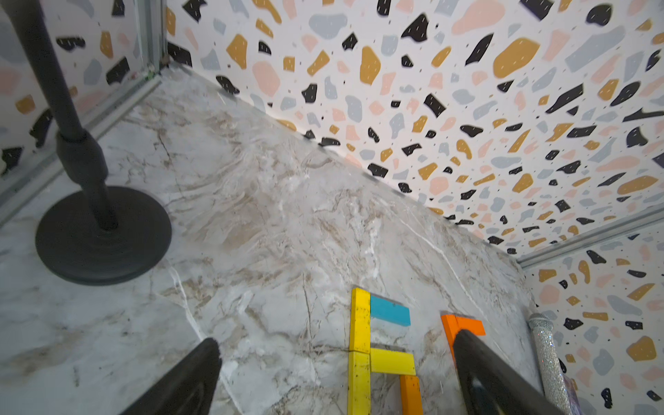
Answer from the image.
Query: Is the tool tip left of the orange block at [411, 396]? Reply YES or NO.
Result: YES
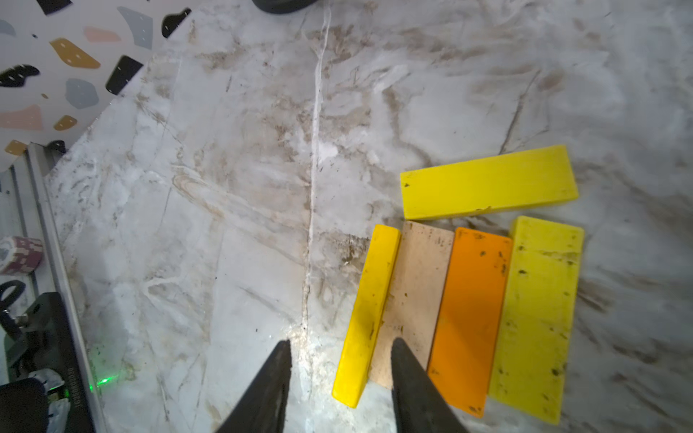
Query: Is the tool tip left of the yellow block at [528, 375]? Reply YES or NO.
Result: YES
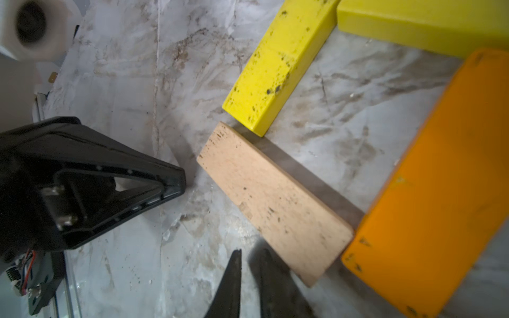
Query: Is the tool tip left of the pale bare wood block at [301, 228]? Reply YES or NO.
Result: YES
